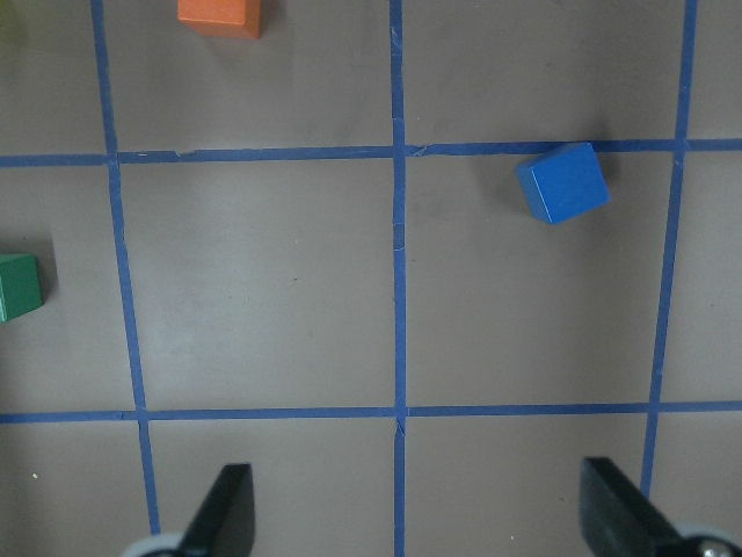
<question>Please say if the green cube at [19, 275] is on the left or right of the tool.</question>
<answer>left</answer>
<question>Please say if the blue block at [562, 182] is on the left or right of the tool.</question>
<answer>right</answer>
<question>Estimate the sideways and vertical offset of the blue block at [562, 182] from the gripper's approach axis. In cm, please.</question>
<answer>right by 13 / up by 10</answer>
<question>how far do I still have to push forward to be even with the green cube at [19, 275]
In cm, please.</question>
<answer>30</answer>
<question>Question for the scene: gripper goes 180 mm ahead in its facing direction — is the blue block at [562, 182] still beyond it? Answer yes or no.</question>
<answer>yes</answer>
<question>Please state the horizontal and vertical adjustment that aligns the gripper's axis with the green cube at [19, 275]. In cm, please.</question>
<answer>left by 31 / up by 3</answer>
